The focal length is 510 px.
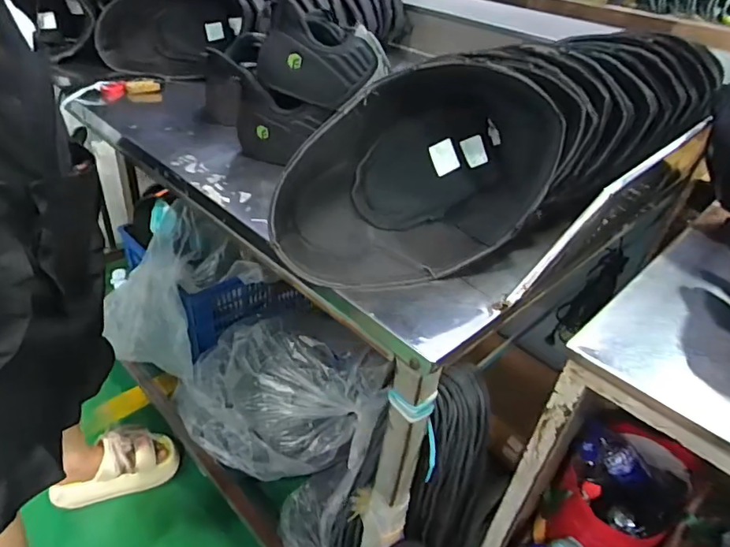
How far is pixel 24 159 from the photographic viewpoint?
1.695 feet

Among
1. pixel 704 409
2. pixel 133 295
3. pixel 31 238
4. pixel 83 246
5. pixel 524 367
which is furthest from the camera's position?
pixel 133 295

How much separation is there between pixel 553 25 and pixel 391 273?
80.8cm

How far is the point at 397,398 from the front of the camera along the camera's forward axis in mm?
466

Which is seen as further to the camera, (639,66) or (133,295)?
(133,295)

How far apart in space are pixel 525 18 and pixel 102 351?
104.9cm

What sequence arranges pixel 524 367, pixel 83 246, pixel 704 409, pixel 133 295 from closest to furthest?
pixel 704 409 → pixel 83 246 → pixel 524 367 → pixel 133 295

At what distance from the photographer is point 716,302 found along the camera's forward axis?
572 millimetres

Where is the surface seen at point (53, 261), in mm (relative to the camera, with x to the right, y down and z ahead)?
(-368, -14, 598)

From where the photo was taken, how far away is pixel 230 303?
1.360 m

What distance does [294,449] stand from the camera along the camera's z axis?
1092 millimetres

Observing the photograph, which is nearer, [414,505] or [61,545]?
[414,505]

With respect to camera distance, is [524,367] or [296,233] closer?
[296,233]

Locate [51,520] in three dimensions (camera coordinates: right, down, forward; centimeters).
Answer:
(-65.5, 51.7, 106.0)

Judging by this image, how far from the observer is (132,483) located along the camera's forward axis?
3.629 ft

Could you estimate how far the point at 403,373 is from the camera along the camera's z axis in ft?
1.440

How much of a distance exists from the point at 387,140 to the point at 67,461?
990 millimetres

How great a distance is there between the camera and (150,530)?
3.669 ft

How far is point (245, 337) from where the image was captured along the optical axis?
4.084 feet

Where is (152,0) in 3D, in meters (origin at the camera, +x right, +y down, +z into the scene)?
(-0.390, -0.502, 0.931)

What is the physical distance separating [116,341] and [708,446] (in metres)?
1.115

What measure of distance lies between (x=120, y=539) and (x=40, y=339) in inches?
28.75

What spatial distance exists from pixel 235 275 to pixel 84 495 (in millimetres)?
587
